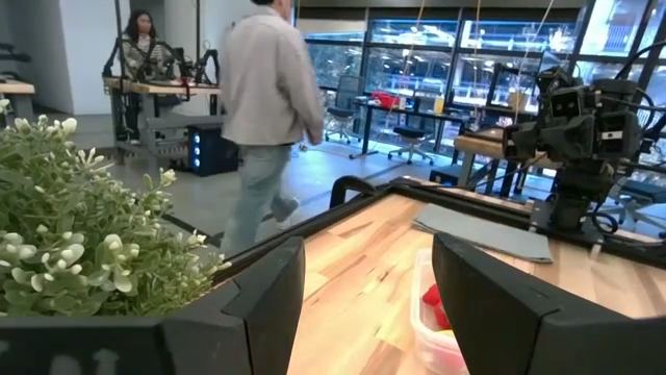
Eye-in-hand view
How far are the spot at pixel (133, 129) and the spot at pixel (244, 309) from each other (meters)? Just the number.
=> 3.914
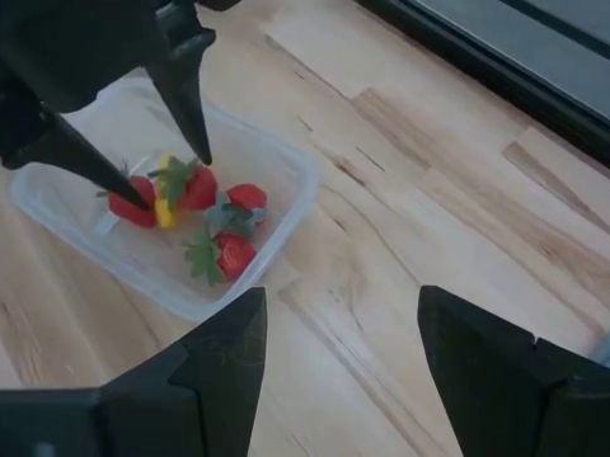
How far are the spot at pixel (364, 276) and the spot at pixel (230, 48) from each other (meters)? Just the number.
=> 0.252
